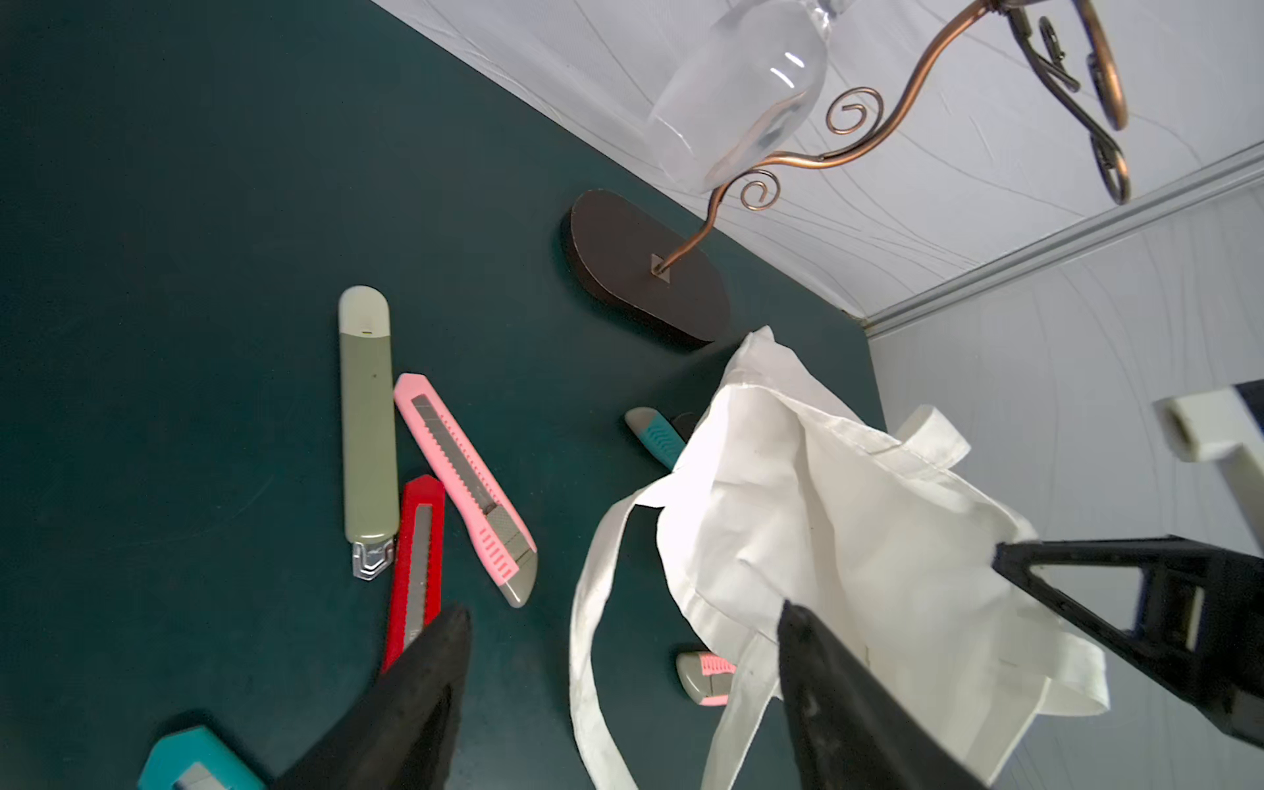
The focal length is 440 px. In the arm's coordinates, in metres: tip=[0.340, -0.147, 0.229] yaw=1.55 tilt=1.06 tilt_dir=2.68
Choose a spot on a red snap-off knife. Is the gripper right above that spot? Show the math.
Red snap-off knife: at (419, 552)
Spot straight below the gripper: (401, 620)
Error right in the picture ≈ 0.002 m
Error up in the picture ≈ 0.033 m
Picture right, in the arm's axes = (cos(yaw), sin(yaw)) = (cos(1.55), sin(1.55)) = (0.021, 1.000)
Picture up, in the arm's axes = (-sin(yaw), cos(yaw)) = (-1.000, 0.021)
Move = error right × picture right + error up × picture up = 0.002 × (0.021, 1.000) + 0.033 × (-1.000, 0.021) = (-0.033, 0.003) m
New position = tip + move = (0.340, -0.147) + (-0.033, 0.003) = (0.307, -0.144) m
Length of the move = √((-0.033)² + 0.003²) = 0.033 m
Lined up (within 0.02 m)? 0.033 ≥ 0.02, so no
